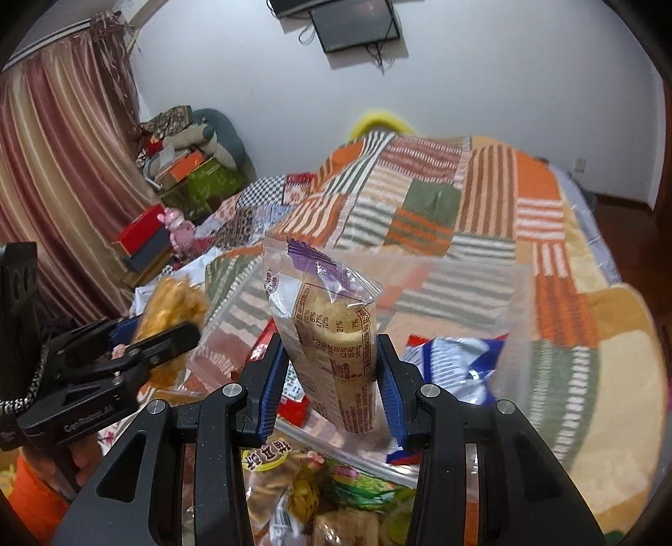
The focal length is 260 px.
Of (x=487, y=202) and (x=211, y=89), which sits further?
(x=211, y=89)

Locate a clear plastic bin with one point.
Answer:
(510, 318)

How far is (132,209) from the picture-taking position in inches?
52.27

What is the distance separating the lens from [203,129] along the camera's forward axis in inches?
50.78

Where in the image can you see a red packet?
(264, 339)

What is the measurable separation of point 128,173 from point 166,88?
0.73 meters

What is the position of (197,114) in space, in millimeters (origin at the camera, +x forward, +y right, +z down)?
(1339, -893, -1119)

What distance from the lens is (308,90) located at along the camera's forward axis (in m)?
1.17

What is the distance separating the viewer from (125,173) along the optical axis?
4.045 feet

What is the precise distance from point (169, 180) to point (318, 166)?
0.93m

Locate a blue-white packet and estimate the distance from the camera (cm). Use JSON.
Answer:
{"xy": [454, 366], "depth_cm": 14.1}

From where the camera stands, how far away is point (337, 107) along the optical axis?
3.982 feet

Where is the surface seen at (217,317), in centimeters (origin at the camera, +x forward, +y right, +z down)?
(32.7, -15.0, 5.1)

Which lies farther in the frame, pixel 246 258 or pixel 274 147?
pixel 274 147

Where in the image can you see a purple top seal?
(313, 260)

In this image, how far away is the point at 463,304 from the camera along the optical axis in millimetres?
231

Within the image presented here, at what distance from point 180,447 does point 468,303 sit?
255 mm

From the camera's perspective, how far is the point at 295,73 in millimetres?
1101

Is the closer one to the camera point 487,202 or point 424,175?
point 487,202

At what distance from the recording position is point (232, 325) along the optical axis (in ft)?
1.03

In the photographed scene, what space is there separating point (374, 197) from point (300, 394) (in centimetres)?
38.8
